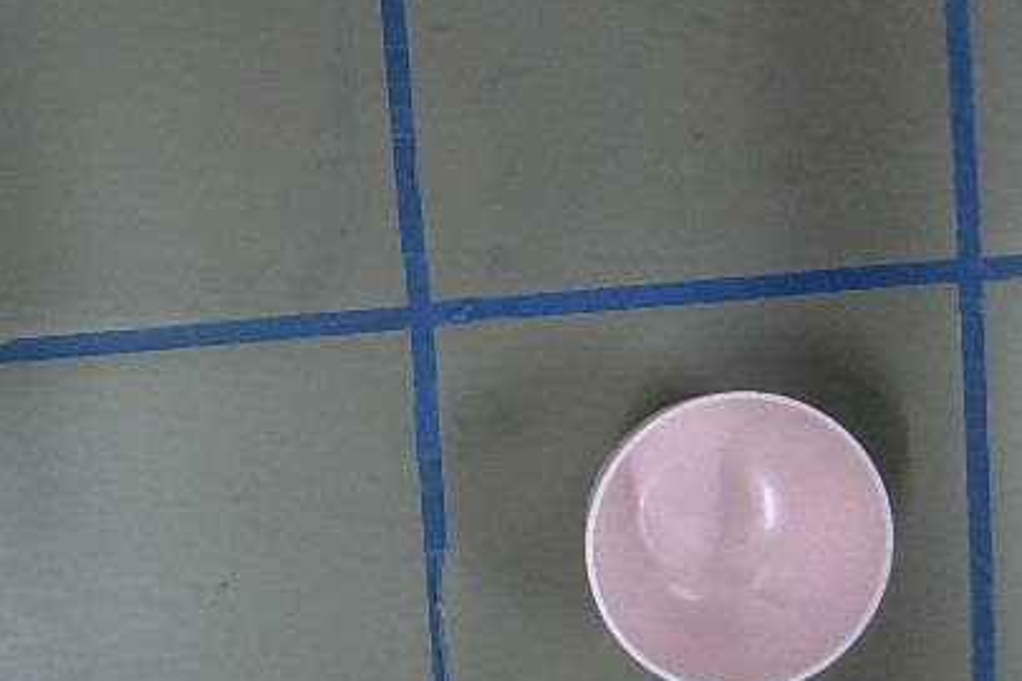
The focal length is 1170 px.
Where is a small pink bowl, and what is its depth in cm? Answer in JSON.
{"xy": [740, 530], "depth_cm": 50.5}
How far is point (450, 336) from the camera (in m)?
0.501
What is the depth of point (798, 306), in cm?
50.4
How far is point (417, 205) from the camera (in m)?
0.497
